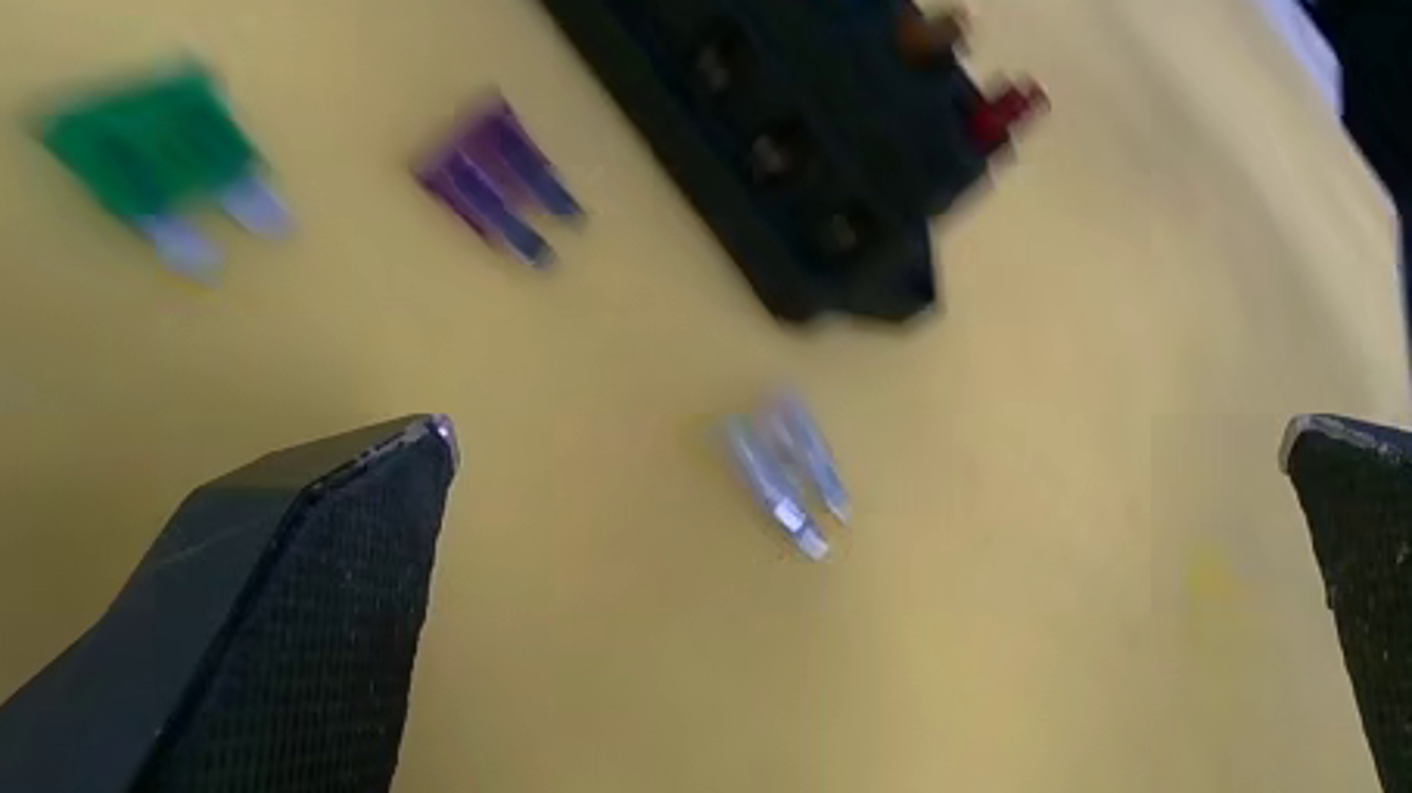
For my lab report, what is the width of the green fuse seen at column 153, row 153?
0.016 meters.
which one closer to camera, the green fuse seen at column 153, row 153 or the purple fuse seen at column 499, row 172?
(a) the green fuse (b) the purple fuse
(a) the green fuse
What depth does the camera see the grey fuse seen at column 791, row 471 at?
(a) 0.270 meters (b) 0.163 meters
(b) 0.163 meters
